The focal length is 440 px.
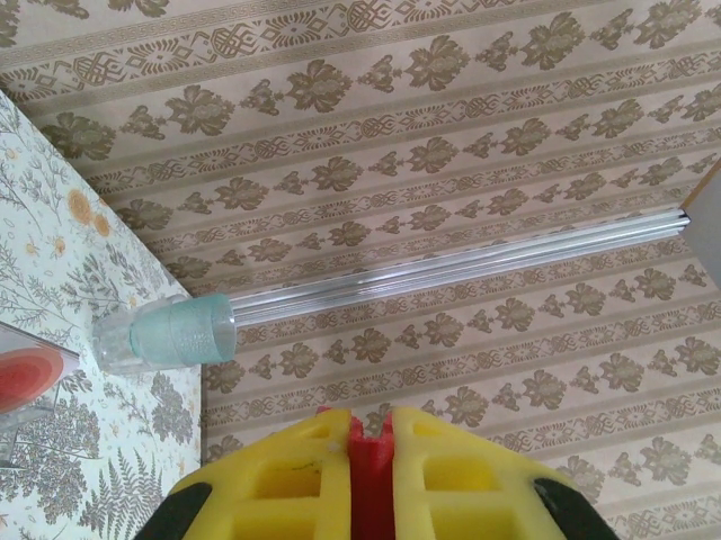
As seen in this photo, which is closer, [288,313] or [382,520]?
[382,520]

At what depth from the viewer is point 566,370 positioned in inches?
29.16

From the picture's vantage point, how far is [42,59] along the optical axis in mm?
404

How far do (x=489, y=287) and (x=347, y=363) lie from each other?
0.997 feet

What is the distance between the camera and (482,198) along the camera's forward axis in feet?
2.341

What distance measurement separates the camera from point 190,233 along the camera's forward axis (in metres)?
0.651

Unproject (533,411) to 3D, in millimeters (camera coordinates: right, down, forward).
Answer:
(275, 228, 709)

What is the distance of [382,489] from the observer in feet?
0.228

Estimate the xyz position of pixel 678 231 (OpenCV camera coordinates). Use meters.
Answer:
(0.615, -0.077, 0.849)

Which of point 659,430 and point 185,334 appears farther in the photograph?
point 659,430

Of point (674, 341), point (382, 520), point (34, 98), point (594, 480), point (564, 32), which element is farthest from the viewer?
point (674, 341)

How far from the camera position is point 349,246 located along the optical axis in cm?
75.8

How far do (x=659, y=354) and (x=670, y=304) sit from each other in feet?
0.350

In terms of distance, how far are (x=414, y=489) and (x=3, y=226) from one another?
0.452 m

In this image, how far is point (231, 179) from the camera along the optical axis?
579mm

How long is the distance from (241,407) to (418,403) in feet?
1.002

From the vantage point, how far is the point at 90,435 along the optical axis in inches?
16.96

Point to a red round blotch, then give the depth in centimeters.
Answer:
(28, 377), 24.3 centimeters
